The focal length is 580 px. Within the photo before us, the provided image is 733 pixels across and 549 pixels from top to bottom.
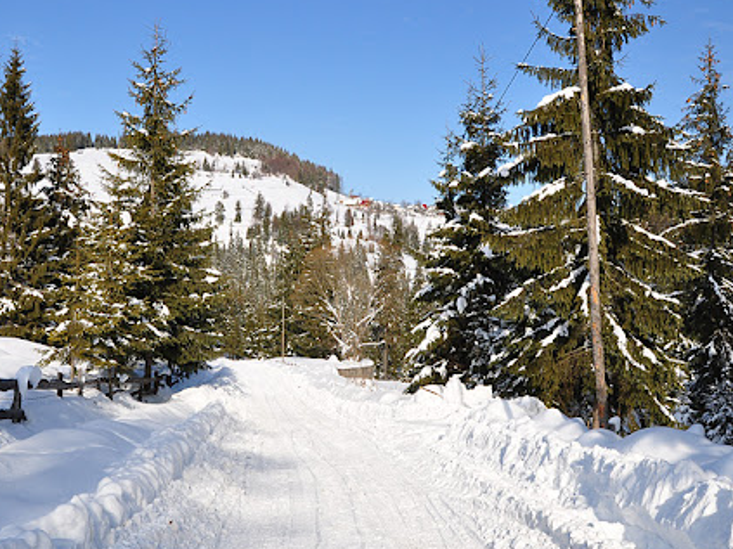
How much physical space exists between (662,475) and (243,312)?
238ft

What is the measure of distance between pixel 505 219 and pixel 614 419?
5.39 meters

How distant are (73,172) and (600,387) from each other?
28.6m

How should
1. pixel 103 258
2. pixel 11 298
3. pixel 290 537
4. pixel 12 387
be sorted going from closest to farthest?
pixel 290 537 < pixel 12 387 < pixel 103 258 < pixel 11 298

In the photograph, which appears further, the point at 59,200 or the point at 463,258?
the point at 59,200

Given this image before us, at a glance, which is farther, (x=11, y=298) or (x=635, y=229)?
(x=11, y=298)

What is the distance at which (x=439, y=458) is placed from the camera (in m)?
11.9

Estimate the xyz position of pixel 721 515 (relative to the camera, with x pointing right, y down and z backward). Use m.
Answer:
(3.23, 2.22, -5.78)

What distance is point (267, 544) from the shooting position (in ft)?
22.9

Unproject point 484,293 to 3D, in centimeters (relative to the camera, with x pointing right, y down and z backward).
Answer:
(403, 67, -2090)

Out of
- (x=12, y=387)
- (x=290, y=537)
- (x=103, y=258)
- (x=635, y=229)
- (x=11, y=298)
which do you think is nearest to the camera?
(x=290, y=537)

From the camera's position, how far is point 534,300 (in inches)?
598

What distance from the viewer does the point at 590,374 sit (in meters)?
15.0

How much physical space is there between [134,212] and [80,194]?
11649 mm

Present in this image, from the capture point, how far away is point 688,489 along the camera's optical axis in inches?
259

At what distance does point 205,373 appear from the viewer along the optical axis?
3383cm

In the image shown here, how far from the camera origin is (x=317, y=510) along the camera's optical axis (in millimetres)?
8507

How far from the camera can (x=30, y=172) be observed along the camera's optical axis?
2617 cm

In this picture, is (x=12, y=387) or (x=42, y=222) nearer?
(x=12, y=387)

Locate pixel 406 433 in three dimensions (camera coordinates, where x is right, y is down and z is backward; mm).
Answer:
(971, 4101, -15073)

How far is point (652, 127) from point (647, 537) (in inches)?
464

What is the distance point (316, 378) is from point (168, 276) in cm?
1401

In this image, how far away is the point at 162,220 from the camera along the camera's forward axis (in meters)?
21.7
